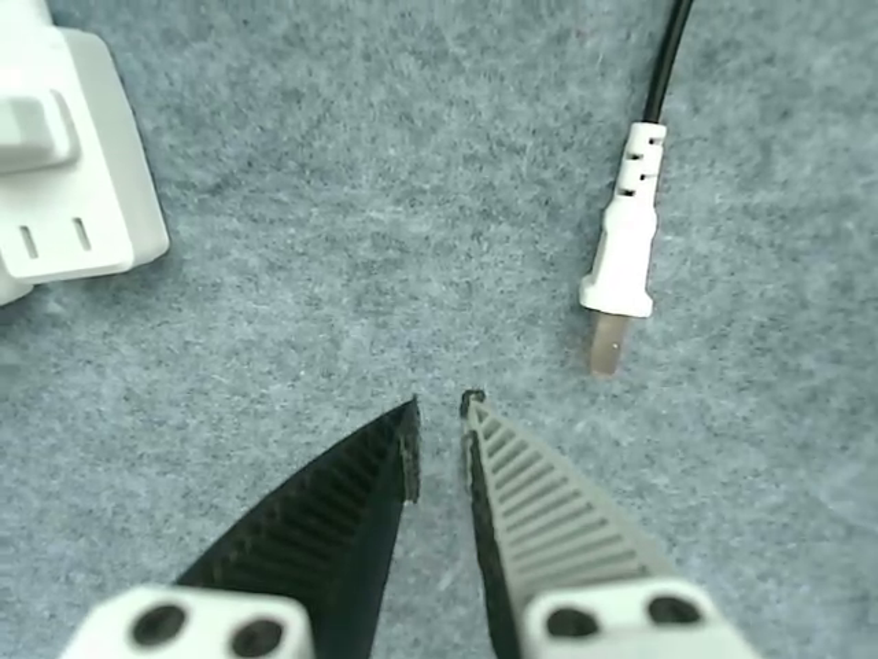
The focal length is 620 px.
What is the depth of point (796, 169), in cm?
13.4
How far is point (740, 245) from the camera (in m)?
0.141
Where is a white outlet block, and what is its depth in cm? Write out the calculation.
Location: (67, 177)
Edge pixels: (85, 33), (85, 276)
Span in the image = 276 − 33 = 243 px
True span ≈ 4.9 cm
Distance from the camera = focal length × true span / span in the image = 620 × 4.9 / 243 = 12.5 cm
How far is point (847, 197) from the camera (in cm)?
13.5
